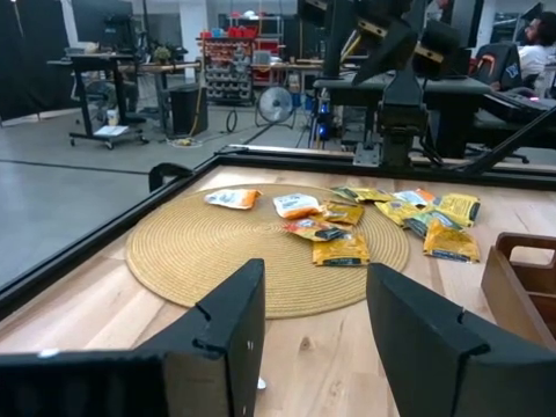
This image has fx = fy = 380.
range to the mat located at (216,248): 0.45m
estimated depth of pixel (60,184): 2.49m
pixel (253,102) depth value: 4.03m
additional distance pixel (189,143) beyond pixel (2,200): 0.99m
